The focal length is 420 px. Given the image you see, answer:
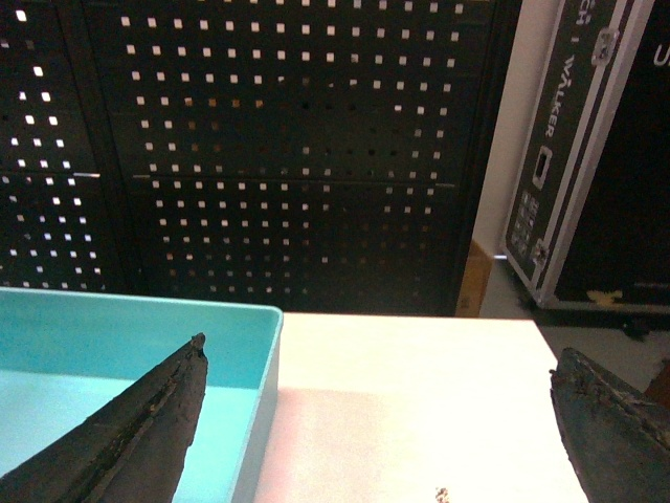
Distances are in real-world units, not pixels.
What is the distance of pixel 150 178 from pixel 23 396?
0.43 m

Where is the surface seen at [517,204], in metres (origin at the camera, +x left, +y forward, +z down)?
(-0.756, 1.801, -0.238)

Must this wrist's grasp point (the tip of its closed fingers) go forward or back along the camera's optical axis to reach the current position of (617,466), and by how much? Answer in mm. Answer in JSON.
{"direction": "back", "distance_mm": 23}

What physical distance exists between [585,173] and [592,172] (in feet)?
0.06

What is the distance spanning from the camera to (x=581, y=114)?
1347 mm

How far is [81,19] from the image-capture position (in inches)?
24.02

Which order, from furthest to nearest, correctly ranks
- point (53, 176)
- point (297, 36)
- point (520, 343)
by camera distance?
point (53, 176) > point (297, 36) > point (520, 343)

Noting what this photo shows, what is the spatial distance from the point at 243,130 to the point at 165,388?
676 mm

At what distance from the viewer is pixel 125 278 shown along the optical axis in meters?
0.84

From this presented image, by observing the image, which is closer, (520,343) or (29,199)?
(520,343)

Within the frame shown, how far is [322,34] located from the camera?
2.059 feet

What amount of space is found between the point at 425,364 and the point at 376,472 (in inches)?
5.83

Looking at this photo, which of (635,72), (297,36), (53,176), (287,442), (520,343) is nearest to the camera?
(287,442)

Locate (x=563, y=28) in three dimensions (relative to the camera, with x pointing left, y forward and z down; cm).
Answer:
(-76.9, 144.5, -80.2)

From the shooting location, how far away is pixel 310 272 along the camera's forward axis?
0.84 meters

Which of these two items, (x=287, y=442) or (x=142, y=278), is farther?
(x=142, y=278)

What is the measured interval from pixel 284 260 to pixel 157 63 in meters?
0.39

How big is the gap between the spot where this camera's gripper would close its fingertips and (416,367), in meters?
0.40

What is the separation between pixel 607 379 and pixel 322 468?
0.33 metres

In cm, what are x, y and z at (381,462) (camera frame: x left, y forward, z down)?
(-3.6, 37.7, 18.2)

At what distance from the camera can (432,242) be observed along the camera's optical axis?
815 millimetres

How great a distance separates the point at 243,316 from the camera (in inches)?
15.22

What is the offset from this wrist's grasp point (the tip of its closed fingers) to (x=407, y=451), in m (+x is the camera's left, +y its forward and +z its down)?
(-0.052, 0.287, 0.154)

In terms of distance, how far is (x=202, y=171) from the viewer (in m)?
0.73

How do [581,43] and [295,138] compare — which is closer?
[295,138]

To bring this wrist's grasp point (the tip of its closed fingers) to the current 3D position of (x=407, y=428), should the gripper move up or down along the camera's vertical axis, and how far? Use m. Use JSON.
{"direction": "down", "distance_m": 0.141}

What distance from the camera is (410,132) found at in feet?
2.33
